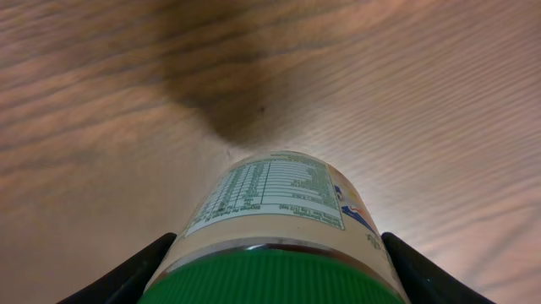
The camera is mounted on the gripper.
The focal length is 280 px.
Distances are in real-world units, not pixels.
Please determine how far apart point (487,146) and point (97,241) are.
Roughly 29.4 centimeters
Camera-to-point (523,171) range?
Roughly 21.3 centimeters
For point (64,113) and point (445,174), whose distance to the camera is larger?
Point (445,174)
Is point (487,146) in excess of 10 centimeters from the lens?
Yes
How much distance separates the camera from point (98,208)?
Roughly 18.7 centimeters
